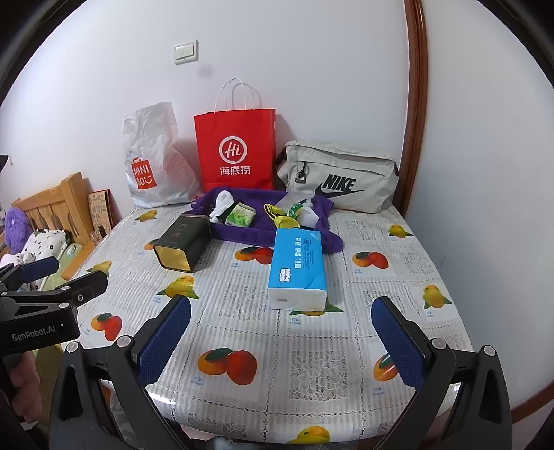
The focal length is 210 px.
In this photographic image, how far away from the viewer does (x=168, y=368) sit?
0.231 m

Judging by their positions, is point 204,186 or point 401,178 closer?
point 204,186

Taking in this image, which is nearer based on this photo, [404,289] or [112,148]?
[404,289]

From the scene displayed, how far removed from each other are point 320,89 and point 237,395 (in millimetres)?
792

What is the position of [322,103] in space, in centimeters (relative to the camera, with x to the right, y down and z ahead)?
(13.6, -43.8, 59.9)

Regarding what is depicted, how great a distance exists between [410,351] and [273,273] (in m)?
0.268

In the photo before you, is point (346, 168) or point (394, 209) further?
point (394, 209)

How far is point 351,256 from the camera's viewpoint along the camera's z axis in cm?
44.1

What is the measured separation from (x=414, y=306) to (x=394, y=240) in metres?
0.209

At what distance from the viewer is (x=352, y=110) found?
608 millimetres

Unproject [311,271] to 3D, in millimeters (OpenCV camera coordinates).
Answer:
(46, 55, 325)

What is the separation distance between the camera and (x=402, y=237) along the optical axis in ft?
1.659

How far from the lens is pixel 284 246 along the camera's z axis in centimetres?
37.7

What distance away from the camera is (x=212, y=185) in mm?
646

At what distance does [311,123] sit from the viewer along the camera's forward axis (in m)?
0.639

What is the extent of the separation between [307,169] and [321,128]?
0.196m

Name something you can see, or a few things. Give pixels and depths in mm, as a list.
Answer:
- blue tissue pack [298, 267]: 332 mm
- purple cloth tray [242, 235]: 465 mm
- green packet [241, 218]: 502 mm
- dark tin [184, 244]: 369 mm
- fruit-print table [346, 312]: 325 mm

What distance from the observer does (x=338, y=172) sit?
1.862 ft
